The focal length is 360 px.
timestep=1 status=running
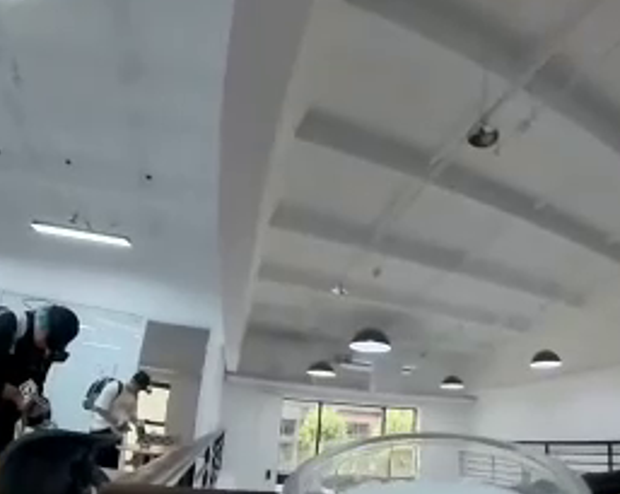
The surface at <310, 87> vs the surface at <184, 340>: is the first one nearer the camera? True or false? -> True.
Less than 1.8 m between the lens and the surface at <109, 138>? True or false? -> False.
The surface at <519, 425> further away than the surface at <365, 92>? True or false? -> True.
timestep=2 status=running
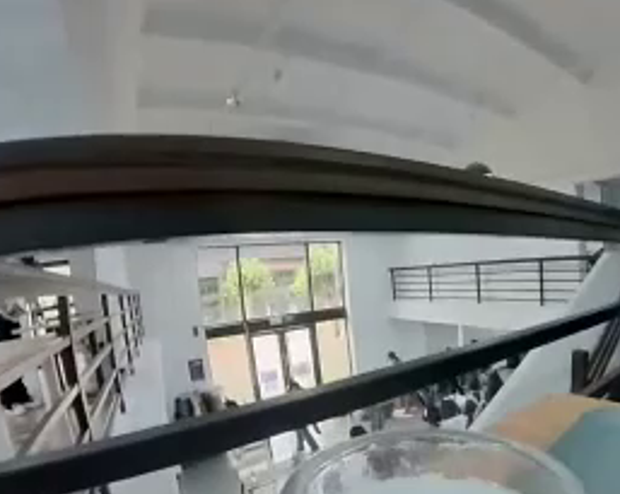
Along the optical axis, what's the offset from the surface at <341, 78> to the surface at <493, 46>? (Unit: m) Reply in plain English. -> -0.94 m.
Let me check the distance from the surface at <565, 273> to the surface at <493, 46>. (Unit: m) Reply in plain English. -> I get 3.97 m.
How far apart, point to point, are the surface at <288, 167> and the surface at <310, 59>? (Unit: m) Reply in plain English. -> My estimate is 5.08 m.
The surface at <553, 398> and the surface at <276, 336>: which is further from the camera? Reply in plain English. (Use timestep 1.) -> The surface at <276, 336> is deeper.
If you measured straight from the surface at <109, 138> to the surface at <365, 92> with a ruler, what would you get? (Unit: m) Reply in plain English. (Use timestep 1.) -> Best guess: 2.81 m.
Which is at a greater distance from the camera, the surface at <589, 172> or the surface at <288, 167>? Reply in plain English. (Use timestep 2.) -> The surface at <589, 172> sits farther back.
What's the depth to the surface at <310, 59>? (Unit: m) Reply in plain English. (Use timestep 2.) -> About 4.85 m from the camera.
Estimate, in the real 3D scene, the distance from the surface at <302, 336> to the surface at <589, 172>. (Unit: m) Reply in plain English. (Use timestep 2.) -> Around 7.18 m.
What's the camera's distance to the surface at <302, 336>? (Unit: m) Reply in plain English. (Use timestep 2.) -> Somewhere near 9.01 m.
